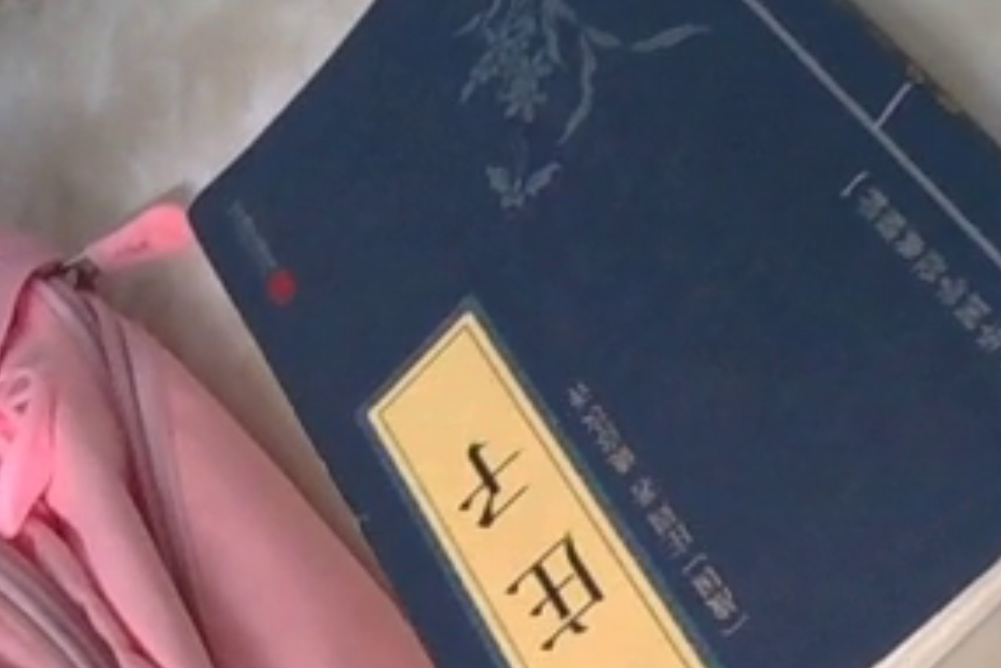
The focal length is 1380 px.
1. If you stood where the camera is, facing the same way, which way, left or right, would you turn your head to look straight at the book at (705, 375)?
right
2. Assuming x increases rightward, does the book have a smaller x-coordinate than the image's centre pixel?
no
